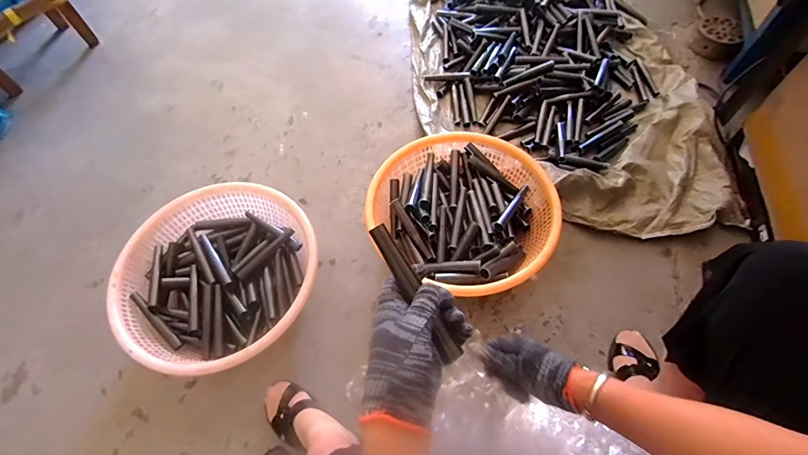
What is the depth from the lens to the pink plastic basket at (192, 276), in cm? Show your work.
Opposite edges: (109, 278), (315, 278)
Actual size parallel to the image plane ≈ 44.4 cm
Apparent size = 315 - 109 = 206 px
Focal length ≈ 400 px
Distance = focal length * actual size / apparent size = 400 * 44.4 / 206 = 86.2 cm
